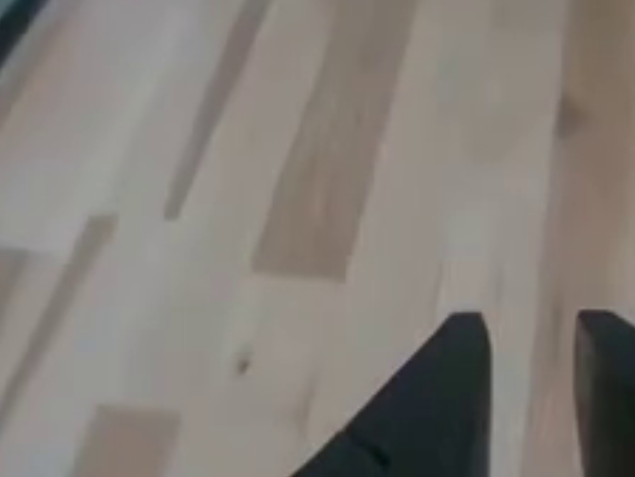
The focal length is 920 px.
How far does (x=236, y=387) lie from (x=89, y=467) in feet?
0.209

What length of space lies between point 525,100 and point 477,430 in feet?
1.396

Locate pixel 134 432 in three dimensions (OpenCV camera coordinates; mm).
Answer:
(-72, 78, 386)

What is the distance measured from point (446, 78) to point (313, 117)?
7.7 centimetres

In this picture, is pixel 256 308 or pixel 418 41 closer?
pixel 256 308

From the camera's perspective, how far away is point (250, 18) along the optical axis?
0.550m

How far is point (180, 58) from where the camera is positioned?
53.4 centimetres

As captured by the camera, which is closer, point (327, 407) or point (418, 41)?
point (327, 407)

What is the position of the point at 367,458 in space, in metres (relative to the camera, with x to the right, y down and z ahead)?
(0.004, 0.016, 0.069)

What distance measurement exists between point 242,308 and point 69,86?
192 millimetres

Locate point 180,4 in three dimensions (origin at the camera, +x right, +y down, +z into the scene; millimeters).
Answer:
(-82, -144, 568)

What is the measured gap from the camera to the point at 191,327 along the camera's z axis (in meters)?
0.414

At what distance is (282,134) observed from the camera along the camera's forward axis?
1.586 feet

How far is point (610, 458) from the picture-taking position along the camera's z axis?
87mm

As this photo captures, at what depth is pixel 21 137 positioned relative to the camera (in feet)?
1.668

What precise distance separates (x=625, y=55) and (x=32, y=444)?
354mm

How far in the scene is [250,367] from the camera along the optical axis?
39.7 cm

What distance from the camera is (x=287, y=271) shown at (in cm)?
42.7

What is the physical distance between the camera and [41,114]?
51.8 centimetres

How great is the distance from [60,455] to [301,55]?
0.832 feet
